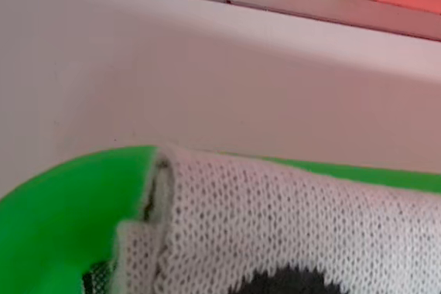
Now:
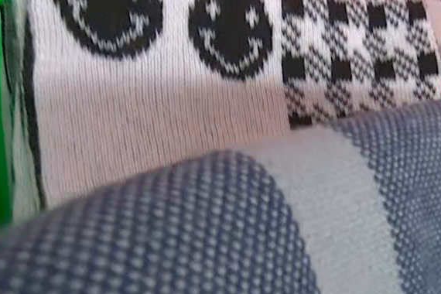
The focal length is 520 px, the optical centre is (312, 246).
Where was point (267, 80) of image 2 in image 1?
out of view
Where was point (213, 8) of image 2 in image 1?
out of view
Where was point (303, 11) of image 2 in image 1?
out of view
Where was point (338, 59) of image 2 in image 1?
out of view
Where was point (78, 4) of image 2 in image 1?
out of view
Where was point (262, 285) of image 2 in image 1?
out of view
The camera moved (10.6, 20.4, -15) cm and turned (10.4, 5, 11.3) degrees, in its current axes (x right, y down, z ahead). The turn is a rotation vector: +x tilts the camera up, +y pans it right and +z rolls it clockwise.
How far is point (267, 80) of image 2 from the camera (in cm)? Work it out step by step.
Match in image 1: out of view, so can't triangulate
Depth by eye ≈ 36.8 cm
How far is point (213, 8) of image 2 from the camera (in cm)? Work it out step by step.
Match in image 1: out of view, so can't triangulate
Depth by eye ≈ 34.3 cm
